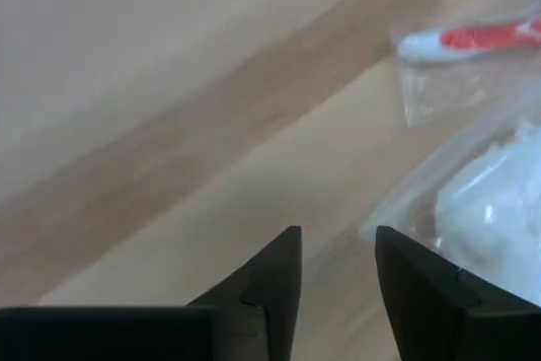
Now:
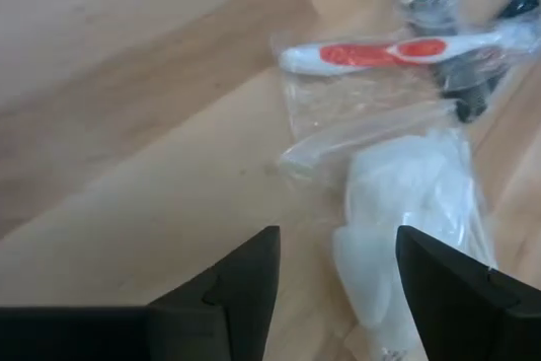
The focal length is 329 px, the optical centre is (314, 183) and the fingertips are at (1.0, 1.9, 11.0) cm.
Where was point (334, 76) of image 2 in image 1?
[455, 61]
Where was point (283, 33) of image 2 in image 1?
[403, 22]
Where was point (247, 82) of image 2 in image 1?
[366, 73]
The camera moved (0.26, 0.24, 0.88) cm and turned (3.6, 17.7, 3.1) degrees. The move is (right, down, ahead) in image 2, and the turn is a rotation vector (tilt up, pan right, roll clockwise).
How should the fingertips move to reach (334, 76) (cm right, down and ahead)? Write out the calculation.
Match in image 1: (455, 61)
Lens distortion: small, but the shift is too small to rely on once the turn is undone
Depth ≈ 14.1 cm
Right of the camera = (x − centre x) × depth ÷ focal length = (334 − 314) × 14.1 ÷ 329 = 0.9 cm
Down from the camera = (y − centre y) × depth ÷ focal length = (76 − 183) × 14.1 ÷ 329 = -4.6 cm
Offset = (right, down, depth) − fingertips = (0.9, -4.6, 14.1) − (1.0, 1.9, 11.0) = (-0.1, -6.5, 3.1) cm
Would closing now pinch that exact spot? no
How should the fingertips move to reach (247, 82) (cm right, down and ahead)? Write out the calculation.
Match in image 1: (366, 73)
Lens distortion: small, but the shift is too small to rely on once the turn is undone
Depth ≈ 12.2 cm
Right of the camera = (x − centre x) × depth ÷ focal length = (247 − 314) × 12.2 ÷ 329 = -2.5 cm
Down from the camera = (y − centre y) × depth ÷ focal length = (82 − 183) × 12.2 ÷ 329 = -3.7 cm
Offset = (right, down, depth) − fingertips = (-2.5, -3.7, 12.2) − (1.0, 1.9, 11.0) = (-3.5, -5.6, 1.2) cm
Would closing now pinch that exact spot? no
